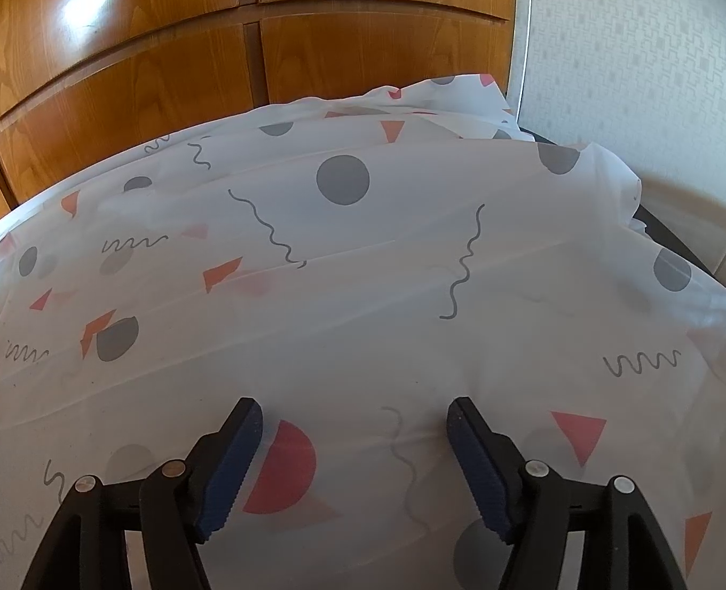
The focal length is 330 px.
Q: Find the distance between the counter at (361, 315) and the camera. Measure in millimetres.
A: About 150 mm.
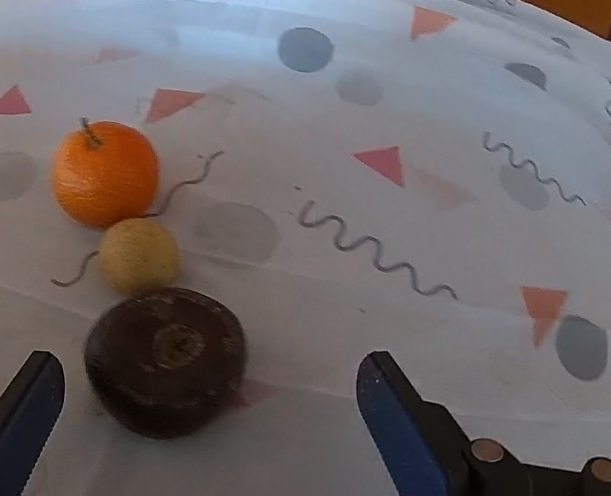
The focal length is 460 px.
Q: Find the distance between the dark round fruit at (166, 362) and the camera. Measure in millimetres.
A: About 112 mm.
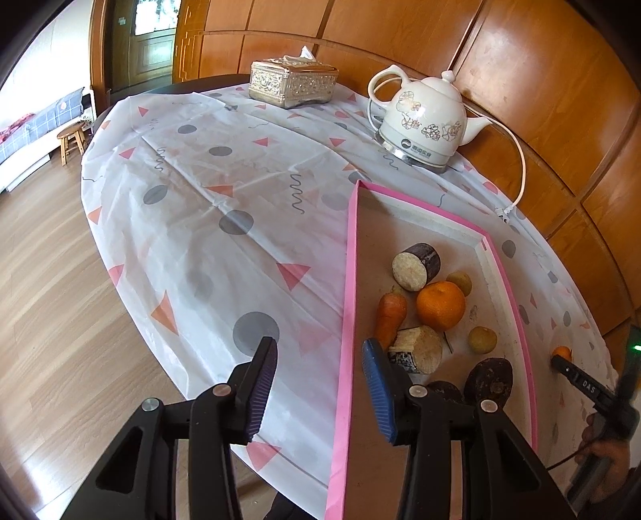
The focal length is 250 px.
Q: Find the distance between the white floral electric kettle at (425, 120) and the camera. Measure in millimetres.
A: About 313 mm.
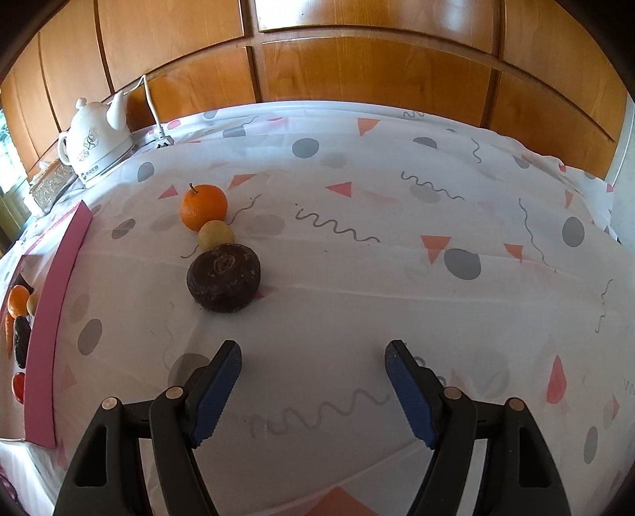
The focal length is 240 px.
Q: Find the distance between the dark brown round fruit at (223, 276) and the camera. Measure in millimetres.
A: About 127 mm.
